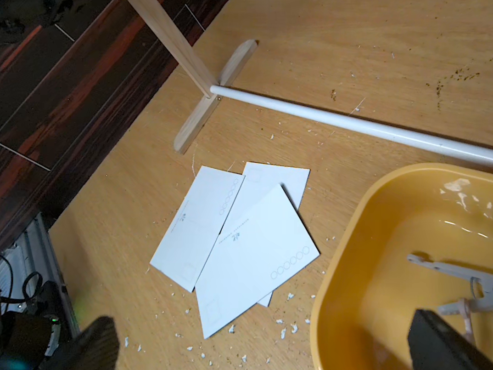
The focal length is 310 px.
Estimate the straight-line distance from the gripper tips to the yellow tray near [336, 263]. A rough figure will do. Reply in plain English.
Distance from the claw tips to the yellow tray near [336, 263] is estimated at 5 inches.
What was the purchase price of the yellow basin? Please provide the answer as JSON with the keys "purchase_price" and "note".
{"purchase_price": null, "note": "The purchase price cannot be determined from the photo."}
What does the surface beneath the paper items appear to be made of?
The surface appears to be made of wood.
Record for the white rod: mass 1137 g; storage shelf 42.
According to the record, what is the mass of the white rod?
1137 g
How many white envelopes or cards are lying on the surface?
There are three white envelopes or cards lying on the surface.
